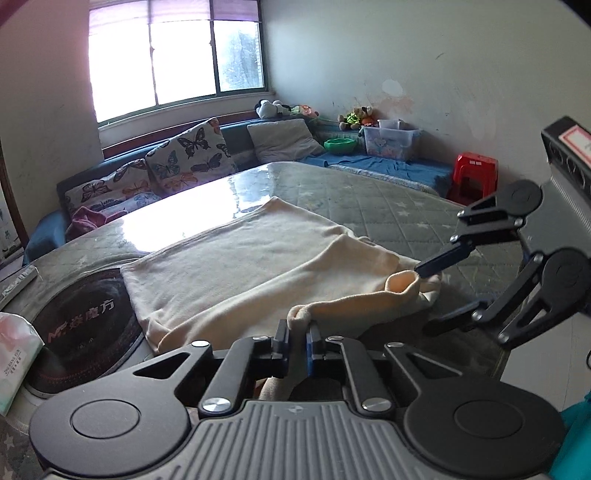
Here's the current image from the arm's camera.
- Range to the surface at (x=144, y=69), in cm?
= 190.9
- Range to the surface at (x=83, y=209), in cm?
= 120.8
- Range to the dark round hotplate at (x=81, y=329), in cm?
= 24.9
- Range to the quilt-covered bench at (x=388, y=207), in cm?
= 45.0
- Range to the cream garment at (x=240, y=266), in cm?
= 32.1
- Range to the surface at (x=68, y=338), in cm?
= 23.4
